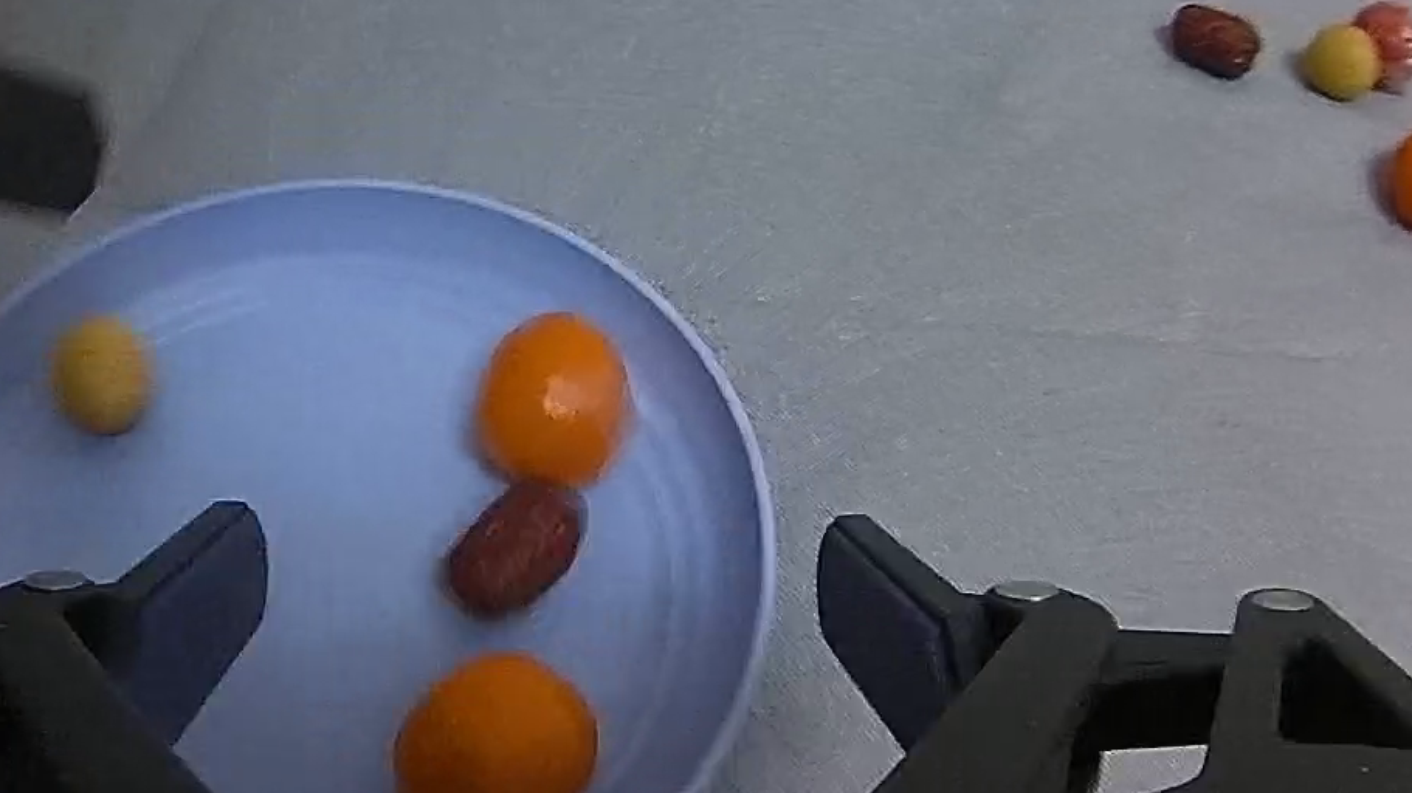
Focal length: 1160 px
Input: From this camera angle, which side of the red date seen at (516, 549) should you avoid searching to find the dark date seen at (1214, 37): right or left? Return JSON.
Output: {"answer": "left"}
Input: If a sideways scanning beam hits the dark date seen at (1214, 37) after the red date seen at (516, 549), is it travelling toward the left or right? Return JSON.
Output: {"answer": "right"}
Input: Suppose the dark date seen at (1214, 37) and the red date seen at (516, 549) were shifted, keeping their distances from the camera, so it looked straight through both. Which would be at the back, the dark date seen at (1214, 37) or the red date seen at (516, 549)? Return JSON.
Output: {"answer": "the dark date"}
